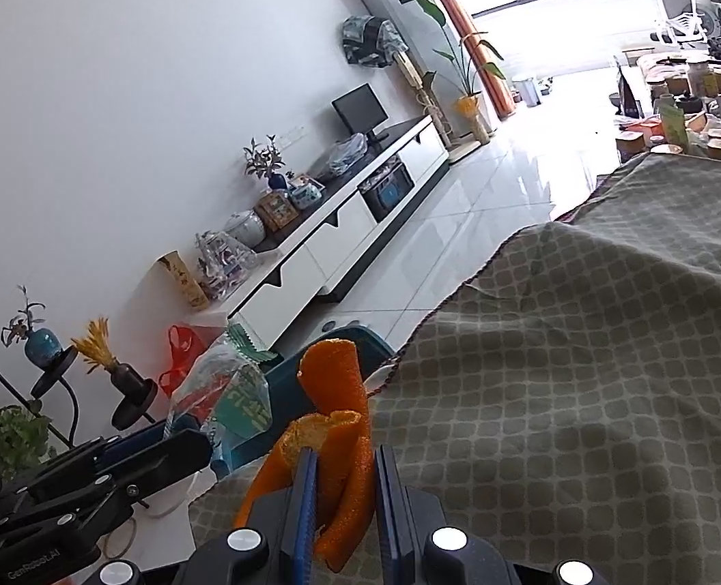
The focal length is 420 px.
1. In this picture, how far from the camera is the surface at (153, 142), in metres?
~1.687 m
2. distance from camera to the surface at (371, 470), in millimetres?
~108 mm
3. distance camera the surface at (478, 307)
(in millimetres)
~243 mm
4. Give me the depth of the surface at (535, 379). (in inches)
~7.5 in
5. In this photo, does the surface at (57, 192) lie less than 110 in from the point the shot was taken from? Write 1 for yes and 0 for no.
1
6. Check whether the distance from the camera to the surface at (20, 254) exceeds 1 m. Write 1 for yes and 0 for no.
1
